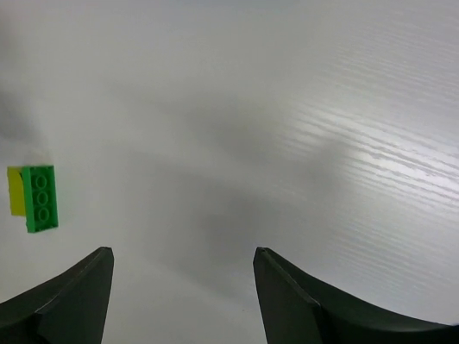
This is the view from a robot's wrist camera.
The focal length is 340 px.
Input: I'm about to grab the green brick. How wide is it? Use a full sentence.
Output: A grasp on the green brick requires a jaw opening of about 1.2in.
Input: What's the real length of the green brick, longest dimension? Use a full sentence.
Output: Along its longest axis, the green brick measures 2.5in.
